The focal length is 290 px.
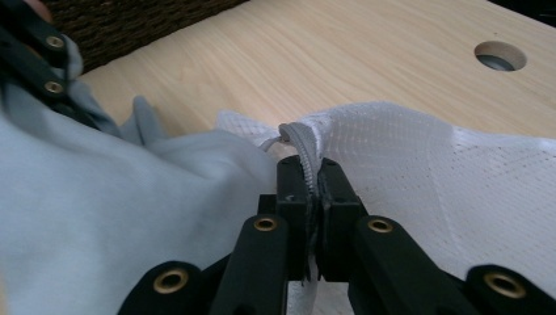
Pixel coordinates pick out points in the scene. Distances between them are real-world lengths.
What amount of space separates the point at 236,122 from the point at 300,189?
0.628 feet

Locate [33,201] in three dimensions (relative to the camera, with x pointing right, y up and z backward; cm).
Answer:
(-10.6, -1.9, -12.3)

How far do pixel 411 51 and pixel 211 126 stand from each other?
9.18 inches

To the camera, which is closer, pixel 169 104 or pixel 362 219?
pixel 362 219

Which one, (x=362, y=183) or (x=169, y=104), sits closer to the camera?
(x=362, y=183)

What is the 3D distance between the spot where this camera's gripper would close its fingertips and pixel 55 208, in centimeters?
11.0

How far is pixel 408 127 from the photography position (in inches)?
9.15

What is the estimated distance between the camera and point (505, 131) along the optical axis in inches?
9.84

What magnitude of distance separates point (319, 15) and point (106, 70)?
0.887 ft

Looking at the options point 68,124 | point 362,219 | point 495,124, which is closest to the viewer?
point 362,219

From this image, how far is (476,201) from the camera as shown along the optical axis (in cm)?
21.5

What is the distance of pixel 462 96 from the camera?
0.905 ft

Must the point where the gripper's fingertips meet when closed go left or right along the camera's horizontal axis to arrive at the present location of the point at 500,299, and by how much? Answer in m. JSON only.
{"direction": "right", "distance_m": 0.031}

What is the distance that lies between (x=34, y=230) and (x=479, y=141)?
11.66 inches

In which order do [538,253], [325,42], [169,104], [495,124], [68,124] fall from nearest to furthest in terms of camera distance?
1. [68,124]
2. [538,253]
3. [495,124]
4. [169,104]
5. [325,42]

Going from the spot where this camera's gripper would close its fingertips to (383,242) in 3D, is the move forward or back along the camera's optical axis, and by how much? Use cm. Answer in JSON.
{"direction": "back", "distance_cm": 4.9}

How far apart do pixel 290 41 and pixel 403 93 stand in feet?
0.476

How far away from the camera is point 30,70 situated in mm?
114

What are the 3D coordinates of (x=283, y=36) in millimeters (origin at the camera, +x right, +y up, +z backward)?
(8, 148, -347)

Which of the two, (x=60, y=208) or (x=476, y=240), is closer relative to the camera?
(x=60, y=208)

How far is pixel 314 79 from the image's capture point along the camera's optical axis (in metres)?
0.303

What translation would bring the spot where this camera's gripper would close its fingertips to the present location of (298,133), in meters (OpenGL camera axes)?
(0.000, 0.017, -0.007)

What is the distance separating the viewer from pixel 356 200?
0.249 ft

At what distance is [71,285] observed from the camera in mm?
108

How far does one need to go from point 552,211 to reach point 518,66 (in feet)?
0.600

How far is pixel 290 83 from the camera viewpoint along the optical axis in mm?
303

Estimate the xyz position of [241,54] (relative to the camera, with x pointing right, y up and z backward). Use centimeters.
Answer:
(-4.2, 12.1, -33.4)
